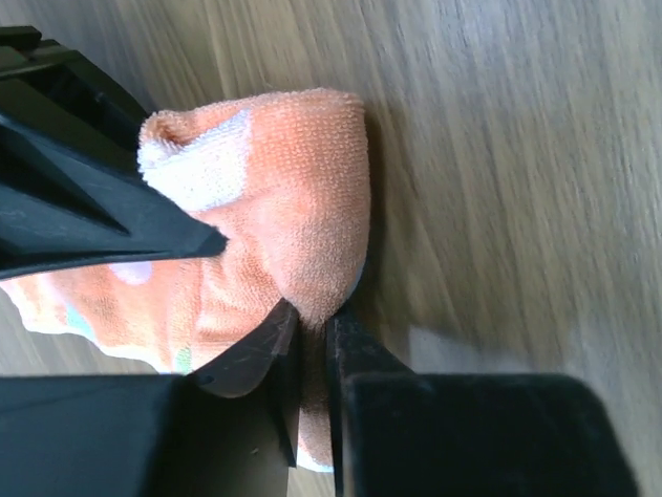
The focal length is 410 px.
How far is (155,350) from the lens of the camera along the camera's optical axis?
0.686ft

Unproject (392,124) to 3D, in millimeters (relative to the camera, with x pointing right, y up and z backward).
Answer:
(19, 37, -124)

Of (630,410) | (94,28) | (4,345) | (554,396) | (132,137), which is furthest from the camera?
(4,345)

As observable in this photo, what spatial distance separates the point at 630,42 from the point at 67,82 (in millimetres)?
168

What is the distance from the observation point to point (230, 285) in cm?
15.3

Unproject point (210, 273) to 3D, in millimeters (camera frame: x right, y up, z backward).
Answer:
(-47, -10, -159)

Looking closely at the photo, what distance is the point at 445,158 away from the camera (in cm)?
11.9

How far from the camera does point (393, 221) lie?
134 millimetres

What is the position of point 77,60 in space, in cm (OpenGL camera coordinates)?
(-9.3, 6.9, -15.0)

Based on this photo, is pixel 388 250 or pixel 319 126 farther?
pixel 388 250

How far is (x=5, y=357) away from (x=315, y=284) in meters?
0.44

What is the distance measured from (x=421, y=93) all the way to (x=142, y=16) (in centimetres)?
12.3

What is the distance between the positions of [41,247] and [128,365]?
0.16m

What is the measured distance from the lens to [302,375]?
127 mm

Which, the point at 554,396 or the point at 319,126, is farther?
the point at 319,126

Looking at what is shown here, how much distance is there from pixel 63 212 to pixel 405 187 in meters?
0.10

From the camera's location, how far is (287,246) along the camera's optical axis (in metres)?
0.12

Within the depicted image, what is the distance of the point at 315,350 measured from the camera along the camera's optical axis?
127 millimetres

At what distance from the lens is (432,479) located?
0.03m

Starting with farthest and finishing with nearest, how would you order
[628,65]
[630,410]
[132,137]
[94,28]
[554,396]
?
[94,28] → [132,137] → [630,410] → [628,65] → [554,396]

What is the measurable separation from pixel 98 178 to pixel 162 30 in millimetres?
77

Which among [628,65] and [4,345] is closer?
[628,65]

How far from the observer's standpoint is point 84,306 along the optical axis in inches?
9.07
